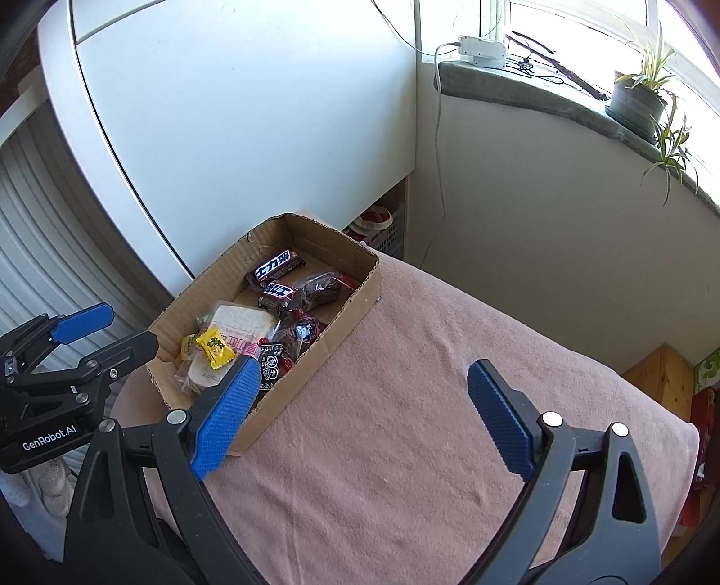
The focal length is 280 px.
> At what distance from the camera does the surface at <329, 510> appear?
19.1 cm
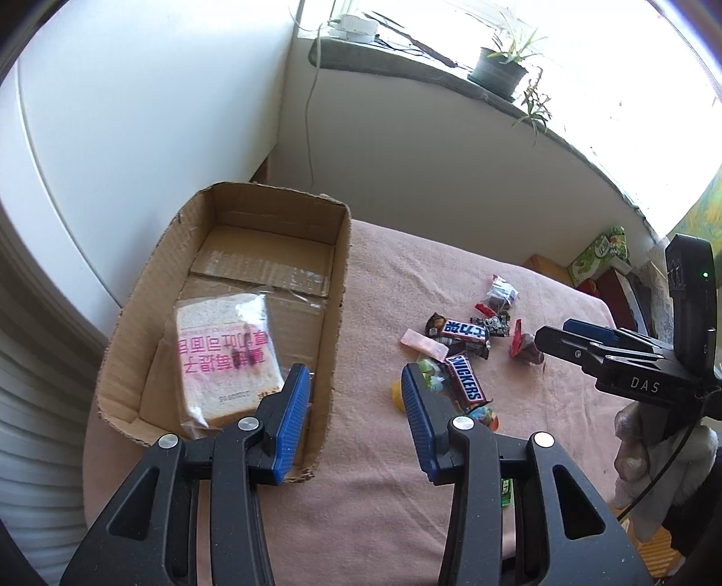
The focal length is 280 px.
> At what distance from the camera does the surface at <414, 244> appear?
36.3 cm
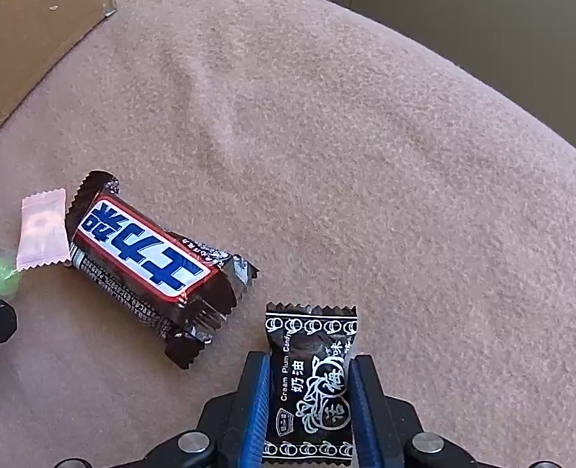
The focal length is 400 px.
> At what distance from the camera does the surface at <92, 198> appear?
13.6 cm
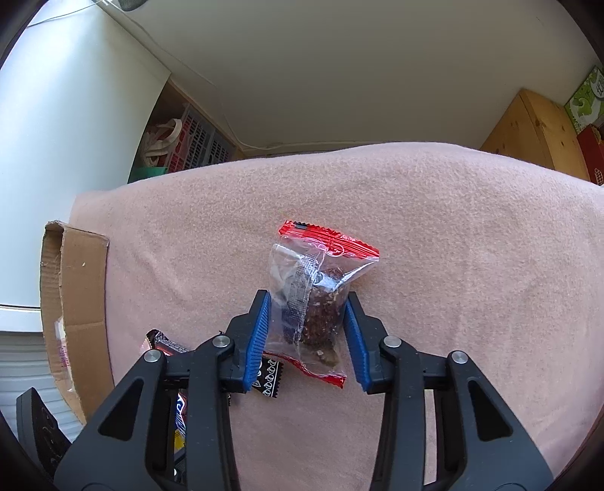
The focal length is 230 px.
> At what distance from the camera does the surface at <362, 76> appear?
47.9 cm
